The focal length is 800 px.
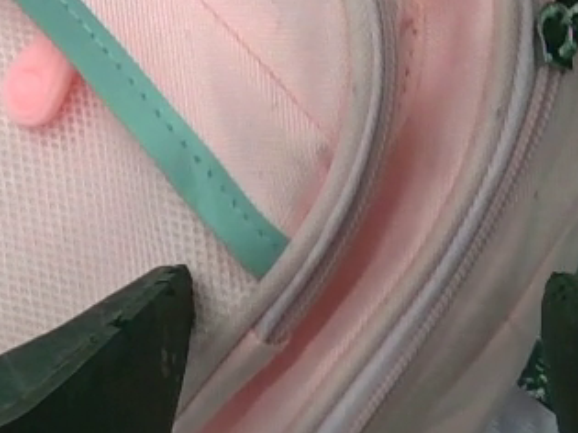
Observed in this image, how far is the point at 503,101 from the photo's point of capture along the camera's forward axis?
5.47 inches

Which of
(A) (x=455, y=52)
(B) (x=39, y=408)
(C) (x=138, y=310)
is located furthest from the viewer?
(A) (x=455, y=52)

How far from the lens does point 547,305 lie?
0.463 ft

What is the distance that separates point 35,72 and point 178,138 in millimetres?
40

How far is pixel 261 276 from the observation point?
144mm

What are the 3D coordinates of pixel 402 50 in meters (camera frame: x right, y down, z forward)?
(0.021, -0.031, 0.145)

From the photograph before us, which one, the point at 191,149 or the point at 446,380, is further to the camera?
the point at 446,380

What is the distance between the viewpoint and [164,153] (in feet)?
0.484

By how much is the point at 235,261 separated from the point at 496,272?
0.180 feet

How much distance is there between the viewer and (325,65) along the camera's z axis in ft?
0.462

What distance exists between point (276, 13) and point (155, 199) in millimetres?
42

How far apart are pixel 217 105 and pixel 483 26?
51 millimetres

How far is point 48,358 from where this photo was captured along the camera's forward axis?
102 mm

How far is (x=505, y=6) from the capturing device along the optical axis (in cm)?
13.8

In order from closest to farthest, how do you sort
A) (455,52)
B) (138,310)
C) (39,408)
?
(39,408)
(138,310)
(455,52)

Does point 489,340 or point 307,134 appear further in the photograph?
point 489,340

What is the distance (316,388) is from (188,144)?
5.2 centimetres

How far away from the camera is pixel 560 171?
0.524 ft

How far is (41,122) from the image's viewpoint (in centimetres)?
16.6

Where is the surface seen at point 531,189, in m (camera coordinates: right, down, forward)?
(0.049, -0.005, 0.156)

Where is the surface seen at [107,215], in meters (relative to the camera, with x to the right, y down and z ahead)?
(-0.035, 0.000, 0.161)

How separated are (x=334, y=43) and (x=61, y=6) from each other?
5.4 centimetres

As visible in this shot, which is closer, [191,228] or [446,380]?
[191,228]
